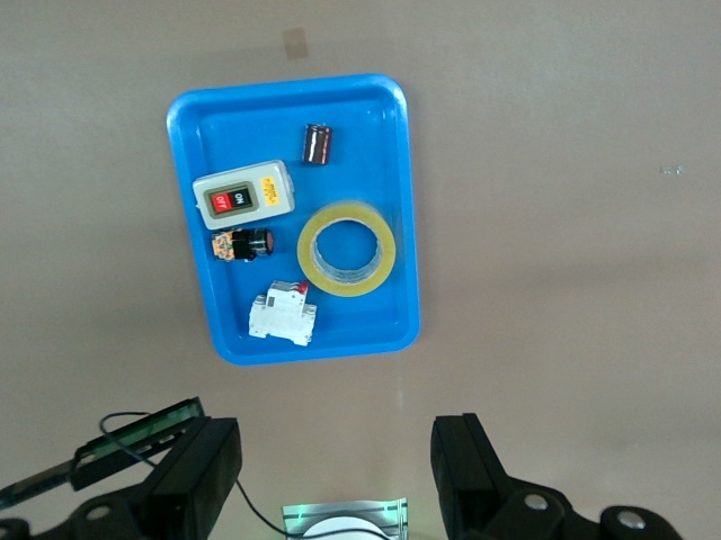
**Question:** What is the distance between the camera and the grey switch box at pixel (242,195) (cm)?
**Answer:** The grey switch box at pixel (242,195) sits about 47.4 centimeters away.

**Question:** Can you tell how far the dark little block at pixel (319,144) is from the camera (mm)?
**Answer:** Looks like 490 millimeters.

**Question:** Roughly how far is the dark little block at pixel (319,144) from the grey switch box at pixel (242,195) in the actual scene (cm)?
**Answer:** Roughly 10.2 centimeters.

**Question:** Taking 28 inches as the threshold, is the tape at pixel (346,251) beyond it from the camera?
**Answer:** no

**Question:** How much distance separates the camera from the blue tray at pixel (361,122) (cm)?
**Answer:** The camera is 50.7 centimeters from the blue tray at pixel (361,122).

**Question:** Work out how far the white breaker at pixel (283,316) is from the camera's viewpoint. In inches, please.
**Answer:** That's 21.1 inches.

